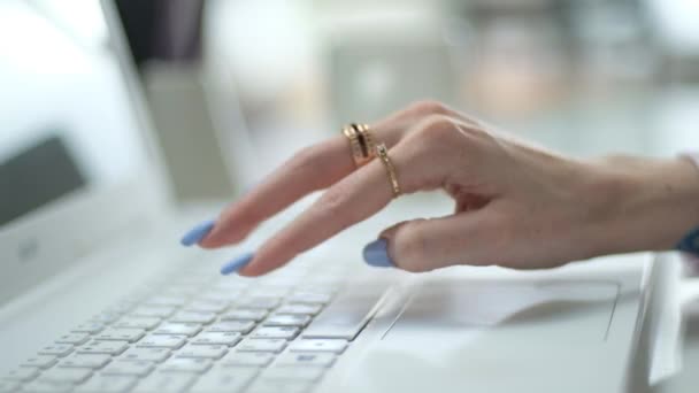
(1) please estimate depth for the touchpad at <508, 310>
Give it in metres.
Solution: 0.435 metres
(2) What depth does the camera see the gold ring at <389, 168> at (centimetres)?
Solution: 44.7 centimetres
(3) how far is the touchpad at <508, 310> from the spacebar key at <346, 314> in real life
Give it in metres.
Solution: 0.055 metres
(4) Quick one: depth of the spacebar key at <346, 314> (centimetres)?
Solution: 43.9 centimetres
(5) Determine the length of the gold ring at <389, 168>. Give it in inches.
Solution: 0.7 inches
